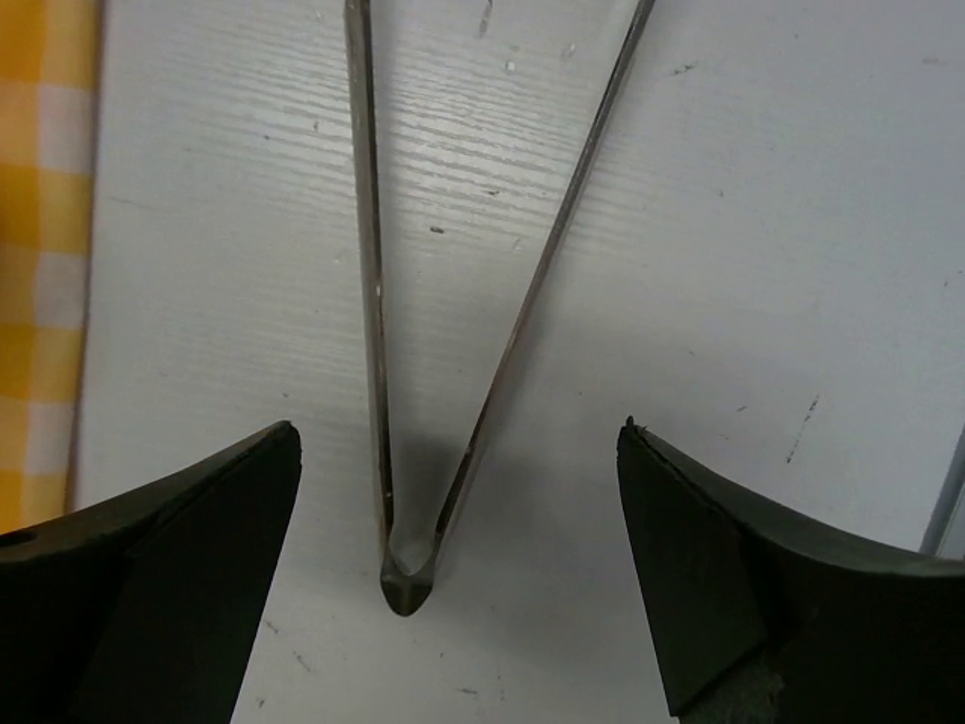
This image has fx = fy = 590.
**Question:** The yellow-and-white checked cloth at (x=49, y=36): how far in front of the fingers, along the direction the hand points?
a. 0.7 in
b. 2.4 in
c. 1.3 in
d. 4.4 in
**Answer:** d

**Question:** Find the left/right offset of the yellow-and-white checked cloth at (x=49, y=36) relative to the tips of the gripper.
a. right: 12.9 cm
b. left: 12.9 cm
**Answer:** b

